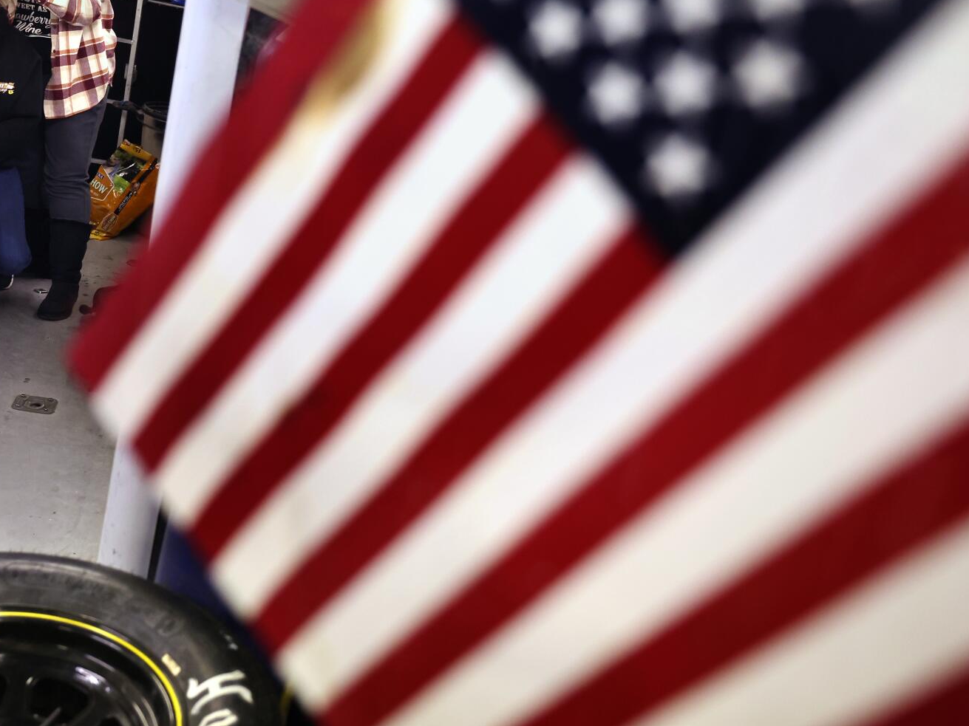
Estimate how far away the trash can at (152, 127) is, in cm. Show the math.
Edges: (157, 103), (157, 158)
Real size: about 33.4 cm
Size in pixels = 158 - 103 = 55 px
Focal length: about 1010 px
Distance from the camera = focal length * real size / size in pixels = 1010 * 33.4 / 55 = 613.3 cm
